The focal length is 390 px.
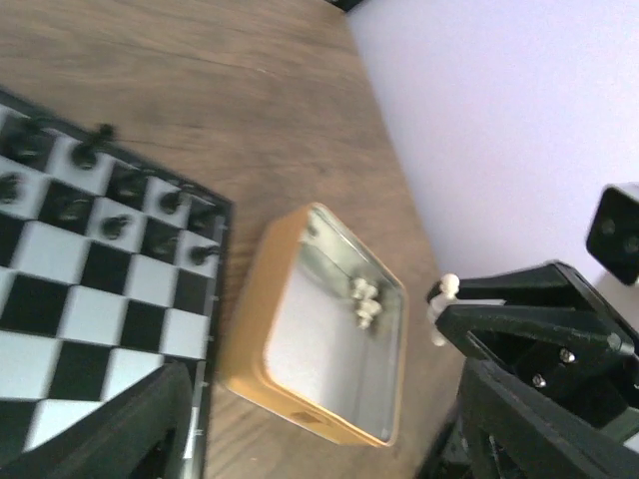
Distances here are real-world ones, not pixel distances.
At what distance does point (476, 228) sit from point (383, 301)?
32.6 cm

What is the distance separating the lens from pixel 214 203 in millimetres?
338

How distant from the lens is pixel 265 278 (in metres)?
0.342

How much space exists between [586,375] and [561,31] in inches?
23.67

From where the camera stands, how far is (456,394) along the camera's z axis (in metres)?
0.631

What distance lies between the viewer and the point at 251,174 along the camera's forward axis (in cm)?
40.8

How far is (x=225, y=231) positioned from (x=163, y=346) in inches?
4.37

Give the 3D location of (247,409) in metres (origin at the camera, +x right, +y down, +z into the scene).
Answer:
(-0.063, 0.138, 0.323)

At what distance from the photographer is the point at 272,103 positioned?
469 millimetres

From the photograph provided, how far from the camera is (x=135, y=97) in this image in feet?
1.067

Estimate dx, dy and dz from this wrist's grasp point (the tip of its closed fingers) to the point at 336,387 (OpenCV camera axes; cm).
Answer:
(1.4, 11.9, 31.8)

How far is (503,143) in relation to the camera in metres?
0.667

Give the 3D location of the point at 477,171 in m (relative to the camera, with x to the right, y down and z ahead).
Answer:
(0.276, -0.129, 0.698)

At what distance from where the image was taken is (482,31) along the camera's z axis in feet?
2.134

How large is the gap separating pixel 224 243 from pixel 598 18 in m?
0.634

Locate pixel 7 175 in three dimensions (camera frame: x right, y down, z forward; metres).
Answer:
(-0.178, -0.038, 0.218)

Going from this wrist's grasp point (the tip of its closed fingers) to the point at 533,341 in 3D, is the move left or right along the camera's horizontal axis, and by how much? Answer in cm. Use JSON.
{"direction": "right", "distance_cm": 11.4}

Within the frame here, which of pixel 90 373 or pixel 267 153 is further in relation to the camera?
pixel 267 153

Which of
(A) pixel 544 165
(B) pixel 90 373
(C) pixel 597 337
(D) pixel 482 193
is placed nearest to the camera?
(C) pixel 597 337

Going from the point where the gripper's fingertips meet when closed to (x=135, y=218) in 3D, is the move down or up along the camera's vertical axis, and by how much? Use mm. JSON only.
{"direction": "up", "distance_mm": 52}

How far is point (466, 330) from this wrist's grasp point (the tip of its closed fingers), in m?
0.133

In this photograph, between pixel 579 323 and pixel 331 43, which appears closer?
pixel 579 323

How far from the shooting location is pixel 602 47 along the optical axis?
572 mm

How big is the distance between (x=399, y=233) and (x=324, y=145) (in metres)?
0.197

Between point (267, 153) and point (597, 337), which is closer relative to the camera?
point (597, 337)

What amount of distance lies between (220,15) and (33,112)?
272mm

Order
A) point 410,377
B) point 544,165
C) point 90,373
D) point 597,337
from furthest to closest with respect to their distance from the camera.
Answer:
point 544,165 > point 410,377 > point 90,373 > point 597,337
